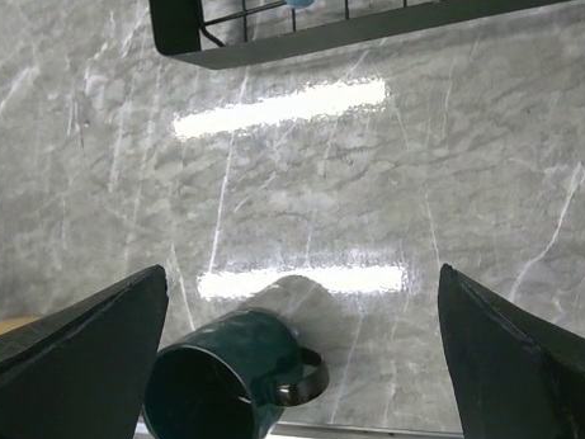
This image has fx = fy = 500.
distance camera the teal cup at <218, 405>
375 mm
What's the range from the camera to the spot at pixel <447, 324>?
134 mm
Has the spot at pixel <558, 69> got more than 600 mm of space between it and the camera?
no
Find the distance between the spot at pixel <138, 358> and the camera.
131 mm
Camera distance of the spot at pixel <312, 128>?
346 mm
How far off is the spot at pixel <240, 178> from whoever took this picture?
375 mm
